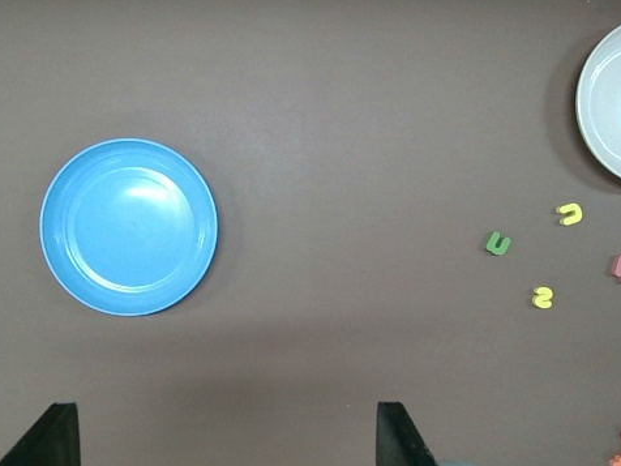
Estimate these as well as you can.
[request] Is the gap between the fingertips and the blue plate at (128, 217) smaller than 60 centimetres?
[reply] Yes
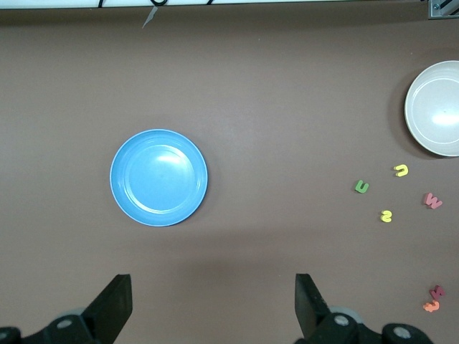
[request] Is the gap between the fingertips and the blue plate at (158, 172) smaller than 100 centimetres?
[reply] Yes
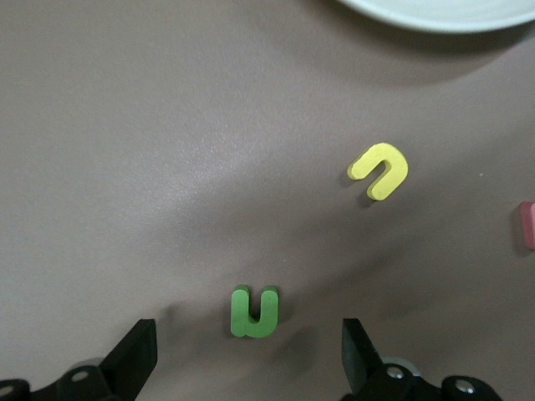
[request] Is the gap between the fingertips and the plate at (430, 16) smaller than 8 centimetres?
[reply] No
